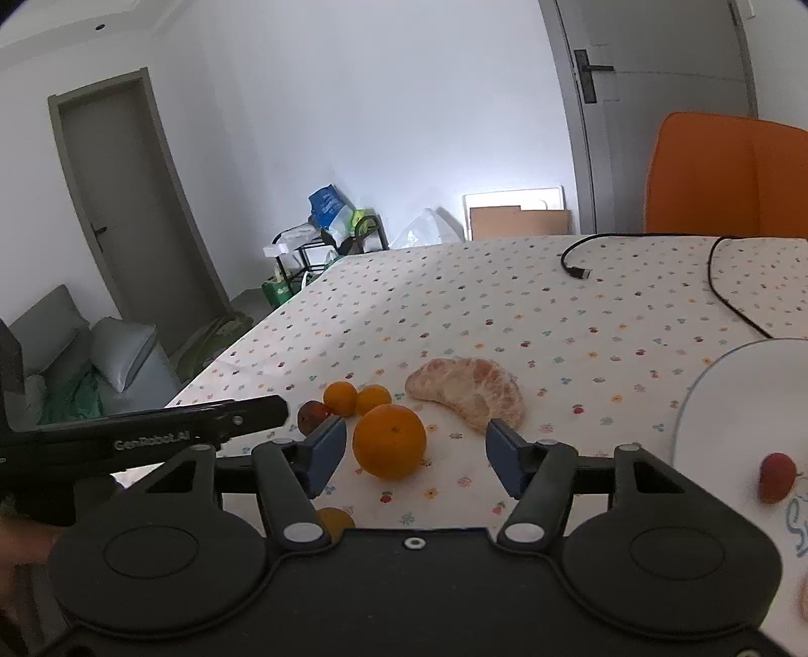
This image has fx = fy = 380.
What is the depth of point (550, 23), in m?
1.06
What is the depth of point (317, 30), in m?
1.41
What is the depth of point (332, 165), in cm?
186.1
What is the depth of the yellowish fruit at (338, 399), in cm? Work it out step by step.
Physical size ≈ 2.4 cm
Opposite edges: (323, 399), (356, 399)
Size in the image = 356 - 323 = 33 px
Distance = focal length * physical size / size in the image = 380 * 2.4 / 33 = 27.6 cm
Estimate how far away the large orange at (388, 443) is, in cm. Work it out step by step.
Physical size ≈ 4.3 cm
Opposite edges: (380, 478), (398, 405)
Size in the image = sqrt((398 - 380)^2 + (478 - 405)^2) = 75 px
Distance = focal length * physical size / size in the image = 380 * 4.3 / 75 = 21.8 cm
